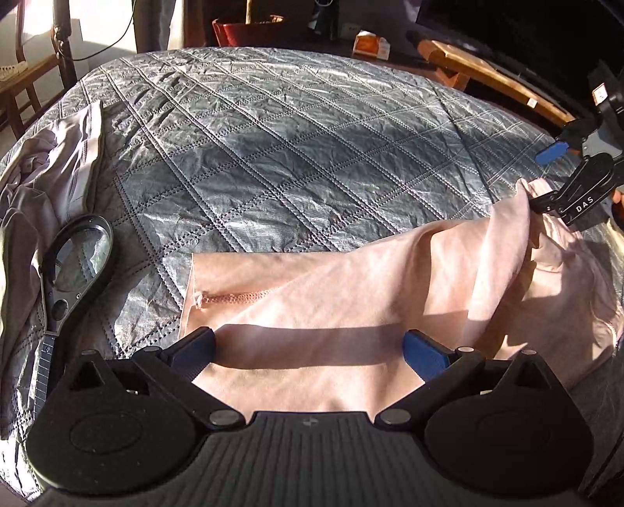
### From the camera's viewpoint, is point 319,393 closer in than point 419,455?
no

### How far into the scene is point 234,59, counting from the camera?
29.3 centimeters

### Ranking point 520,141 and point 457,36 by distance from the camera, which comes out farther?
point 457,36

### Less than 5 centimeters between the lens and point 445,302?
no

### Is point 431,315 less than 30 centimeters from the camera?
yes

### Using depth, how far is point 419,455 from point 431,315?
9.7 centimeters

